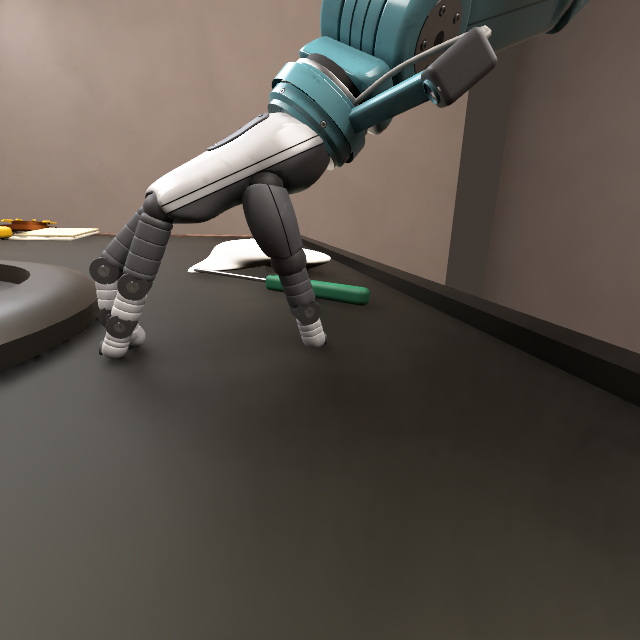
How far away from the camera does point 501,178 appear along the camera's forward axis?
9.234ft

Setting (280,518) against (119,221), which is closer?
(280,518)

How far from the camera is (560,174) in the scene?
7.574 feet

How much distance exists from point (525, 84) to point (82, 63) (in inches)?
108.10

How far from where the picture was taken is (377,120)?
0.651 feet

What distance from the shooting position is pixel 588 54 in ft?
6.894

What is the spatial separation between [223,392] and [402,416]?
0.289 ft

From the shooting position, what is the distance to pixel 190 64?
2.033m

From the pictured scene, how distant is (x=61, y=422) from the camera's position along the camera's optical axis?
0.512 ft

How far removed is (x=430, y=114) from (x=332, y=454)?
2734 millimetres

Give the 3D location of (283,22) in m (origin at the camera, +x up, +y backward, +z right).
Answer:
(1.669, -2.075, -0.205)

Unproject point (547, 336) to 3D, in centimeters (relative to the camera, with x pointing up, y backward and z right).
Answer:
(-1.1, -23.6, 14.5)

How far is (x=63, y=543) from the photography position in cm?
10.0

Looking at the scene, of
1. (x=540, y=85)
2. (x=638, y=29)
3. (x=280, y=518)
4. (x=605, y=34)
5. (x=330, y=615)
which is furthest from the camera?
(x=540, y=85)

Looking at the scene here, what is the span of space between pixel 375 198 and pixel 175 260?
2035 millimetres

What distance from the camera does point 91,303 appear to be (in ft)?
0.937

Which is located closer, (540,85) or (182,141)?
(182,141)

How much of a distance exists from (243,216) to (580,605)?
239.8 centimetres

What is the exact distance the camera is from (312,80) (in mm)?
198

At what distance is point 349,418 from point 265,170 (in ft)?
0.452

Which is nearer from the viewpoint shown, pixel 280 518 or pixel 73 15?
pixel 280 518

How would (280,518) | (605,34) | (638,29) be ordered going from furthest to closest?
(605,34) → (638,29) → (280,518)

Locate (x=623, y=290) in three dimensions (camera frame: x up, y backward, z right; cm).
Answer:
(15.6, -195.9, 160.7)
